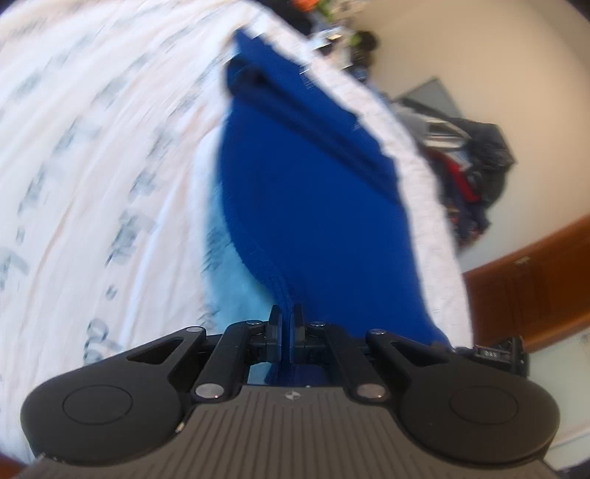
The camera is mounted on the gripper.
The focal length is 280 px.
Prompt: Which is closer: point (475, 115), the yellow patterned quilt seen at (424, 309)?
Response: I don't see a yellow patterned quilt.

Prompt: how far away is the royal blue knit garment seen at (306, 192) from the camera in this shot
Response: It's 11.7 inches away.

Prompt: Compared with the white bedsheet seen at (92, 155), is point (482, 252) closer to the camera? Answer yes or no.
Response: no

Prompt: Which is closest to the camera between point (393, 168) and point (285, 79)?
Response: Looks like point (285, 79).

